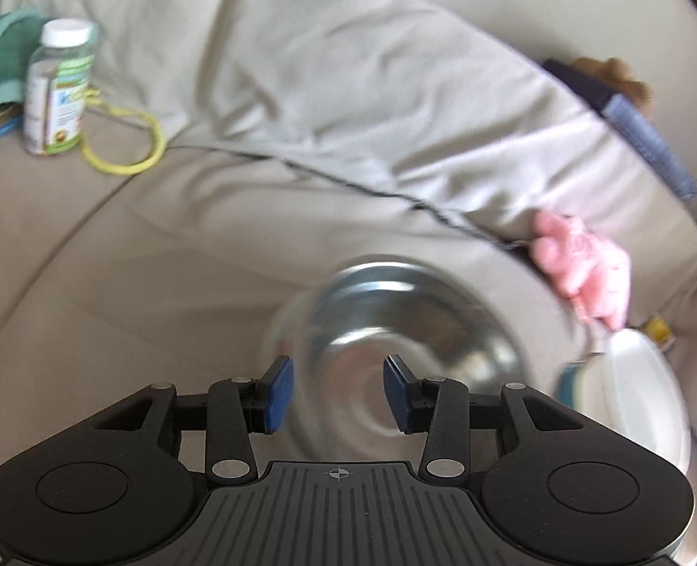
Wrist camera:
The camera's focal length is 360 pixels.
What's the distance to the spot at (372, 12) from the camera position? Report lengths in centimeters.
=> approx. 37.7 cm
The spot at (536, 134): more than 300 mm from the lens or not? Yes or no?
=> yes
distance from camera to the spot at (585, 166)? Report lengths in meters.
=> approx. 0.491 m
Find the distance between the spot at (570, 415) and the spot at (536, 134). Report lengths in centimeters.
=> approx. 51.2 cm
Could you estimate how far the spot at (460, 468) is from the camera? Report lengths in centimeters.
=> approx. 6.2 cm
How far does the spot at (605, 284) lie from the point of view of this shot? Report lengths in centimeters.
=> approx. 49.0 cm
